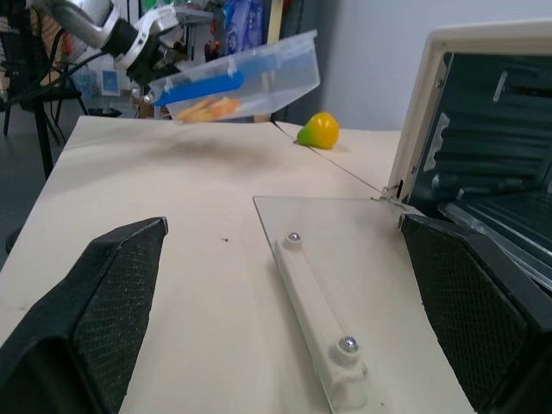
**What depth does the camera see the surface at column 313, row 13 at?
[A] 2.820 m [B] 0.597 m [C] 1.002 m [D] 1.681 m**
C

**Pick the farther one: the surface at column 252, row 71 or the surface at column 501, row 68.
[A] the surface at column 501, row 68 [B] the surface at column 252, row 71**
B

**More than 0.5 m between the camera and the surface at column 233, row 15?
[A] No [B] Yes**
B

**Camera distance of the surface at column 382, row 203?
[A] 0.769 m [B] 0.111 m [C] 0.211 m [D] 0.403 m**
D

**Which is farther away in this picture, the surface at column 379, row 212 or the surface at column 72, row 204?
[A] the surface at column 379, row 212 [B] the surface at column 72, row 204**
A

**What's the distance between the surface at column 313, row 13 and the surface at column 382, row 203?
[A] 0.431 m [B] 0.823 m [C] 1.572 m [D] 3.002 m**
B

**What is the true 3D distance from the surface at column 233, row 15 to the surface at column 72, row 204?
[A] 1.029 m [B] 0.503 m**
A

